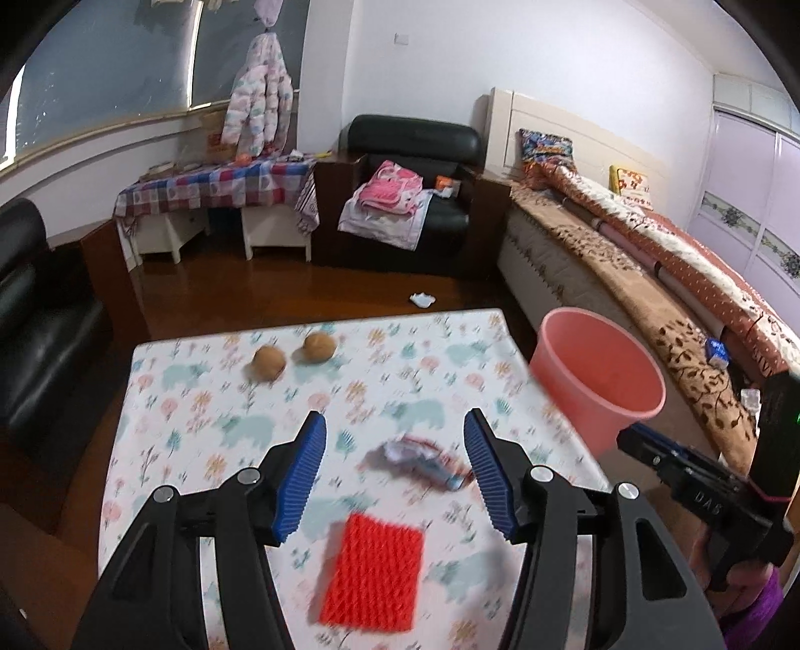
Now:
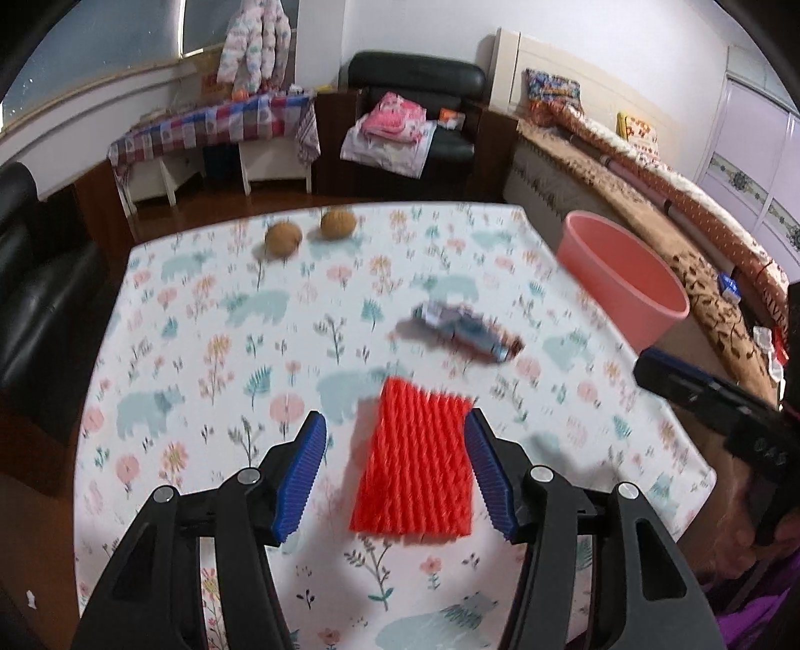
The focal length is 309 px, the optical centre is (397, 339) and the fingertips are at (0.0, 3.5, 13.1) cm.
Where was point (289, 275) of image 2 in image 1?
[275, 399]
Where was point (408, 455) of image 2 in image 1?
[364, 573]
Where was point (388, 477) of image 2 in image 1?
[348, 586]
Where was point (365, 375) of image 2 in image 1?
[336, 502]
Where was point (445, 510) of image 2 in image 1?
[391, 613]
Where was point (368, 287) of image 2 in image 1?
[343, 416]
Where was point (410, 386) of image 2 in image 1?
[369, 519]
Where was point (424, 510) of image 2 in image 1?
[375, 611]
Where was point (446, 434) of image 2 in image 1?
[396, 559]
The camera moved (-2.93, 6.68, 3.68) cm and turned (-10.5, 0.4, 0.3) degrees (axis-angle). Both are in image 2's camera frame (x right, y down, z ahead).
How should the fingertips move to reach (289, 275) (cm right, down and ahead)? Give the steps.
In image 1: (275, 399)
Lens distortion: too large to triangulate
Depth by eye: about 26.7 cm
Right of the camera: about -9.9 cm
Down from the camera: about -5.9 cm
Offset = (right, down, depth) - fingertips = (-9.9, -5.9, 26.7) - (0.0, 3.5, 13.1) = (-9.9, -9.4, 13.6) cm
Would closing now pinch that exact spot? no
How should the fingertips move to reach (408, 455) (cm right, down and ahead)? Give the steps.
In image 1: (364, 573)
Lens distortion: too large to triangulate
Depth by eye: about 15.7 cm
Right of the camera: about 0.6 cm
Down from the camera: about 6.2 cm
Offset = (right, down, depth) - fingertips = (0.6, 6.2, 15.7) - (0.0, 3.5, 13.1) = (0.6, 2.7, 2.6) cm
Would closing now pinch that exact spot? no
